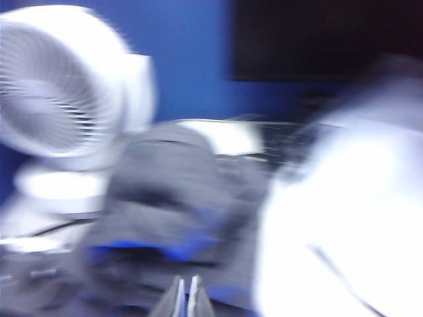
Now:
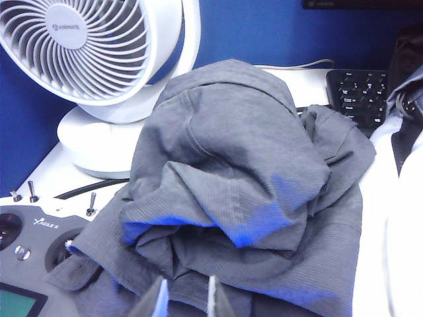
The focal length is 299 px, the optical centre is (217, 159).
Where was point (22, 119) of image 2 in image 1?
out of view
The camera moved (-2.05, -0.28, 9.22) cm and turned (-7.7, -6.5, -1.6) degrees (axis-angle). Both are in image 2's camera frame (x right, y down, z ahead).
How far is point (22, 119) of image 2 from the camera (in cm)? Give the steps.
Same point in image 1: out of view, so can't triangulate
Depth ≈ 41.9 cm
